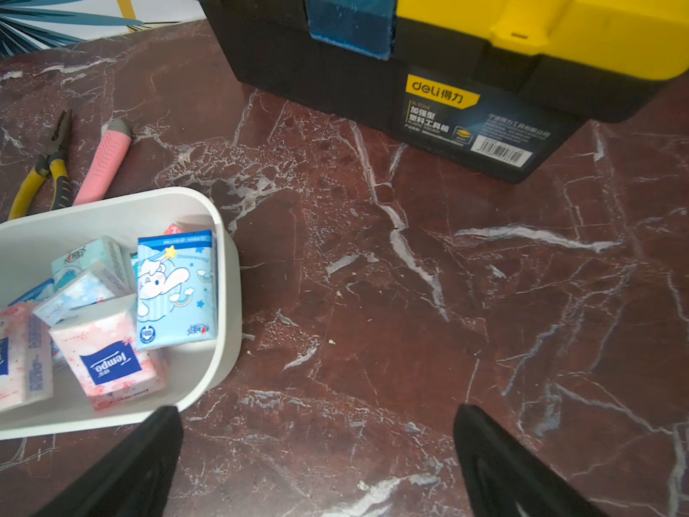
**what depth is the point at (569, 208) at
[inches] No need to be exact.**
11 inches from the camera.

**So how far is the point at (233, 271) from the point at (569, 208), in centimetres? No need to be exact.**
That's roughly 30 centimetres.

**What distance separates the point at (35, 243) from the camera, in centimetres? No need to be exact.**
25 centimetres, roughly.

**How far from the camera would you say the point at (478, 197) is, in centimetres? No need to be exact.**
Roughly 29 centimetres.

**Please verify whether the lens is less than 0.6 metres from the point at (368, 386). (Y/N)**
Y.

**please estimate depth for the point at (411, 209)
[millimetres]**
Roughly 286 millimetres from the viewpoint.

